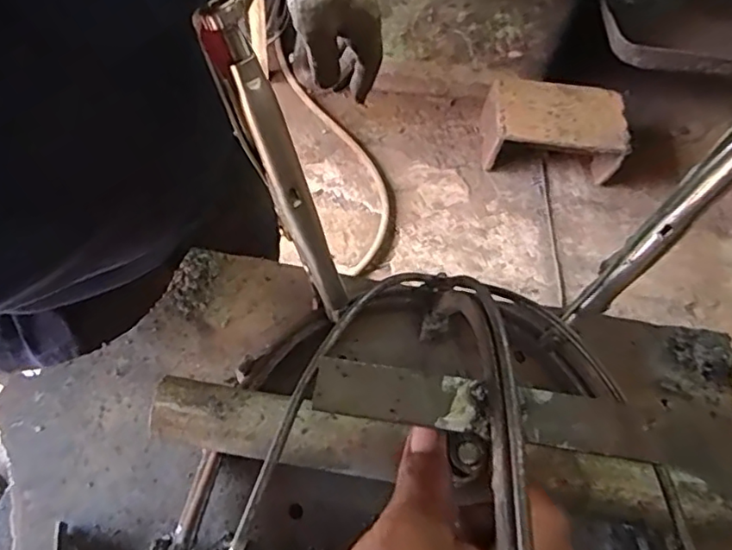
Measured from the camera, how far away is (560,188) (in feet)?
5.116

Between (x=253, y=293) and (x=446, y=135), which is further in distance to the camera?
(x=446, y=135)

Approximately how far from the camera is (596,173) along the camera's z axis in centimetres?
157.5

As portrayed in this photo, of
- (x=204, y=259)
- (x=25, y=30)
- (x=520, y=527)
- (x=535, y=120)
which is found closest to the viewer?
(x=520, y=527)

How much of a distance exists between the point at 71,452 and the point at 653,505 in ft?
0.957

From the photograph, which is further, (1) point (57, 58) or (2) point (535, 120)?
(2) point (535, 120)

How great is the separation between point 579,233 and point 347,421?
4.253 ft

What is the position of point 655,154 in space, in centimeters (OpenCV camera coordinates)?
(76.3, -31.9, 170.1)

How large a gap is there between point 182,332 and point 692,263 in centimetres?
149.6

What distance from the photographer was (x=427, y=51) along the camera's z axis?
1580 millimetres

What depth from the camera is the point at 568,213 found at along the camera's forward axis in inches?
59.41

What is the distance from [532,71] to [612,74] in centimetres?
45.2

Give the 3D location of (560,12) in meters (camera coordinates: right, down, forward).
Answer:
(0.453, -0.618, 1.482)

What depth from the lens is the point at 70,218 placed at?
27.4 cm

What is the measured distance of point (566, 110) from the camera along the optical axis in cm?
148.8

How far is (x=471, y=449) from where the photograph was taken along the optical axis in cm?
27.4

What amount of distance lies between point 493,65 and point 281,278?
1.404 meters

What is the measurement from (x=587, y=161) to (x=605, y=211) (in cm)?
14.5

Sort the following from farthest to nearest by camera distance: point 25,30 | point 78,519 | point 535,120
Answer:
point 535,120 > point 78,519 > point 25,30

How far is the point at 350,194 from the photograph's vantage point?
4.712ft

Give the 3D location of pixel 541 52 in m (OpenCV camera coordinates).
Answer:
(0.435, -0.562, 1.581)

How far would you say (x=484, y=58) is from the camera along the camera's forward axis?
1.587 metres

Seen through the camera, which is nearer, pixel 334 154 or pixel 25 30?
pixel 25 30
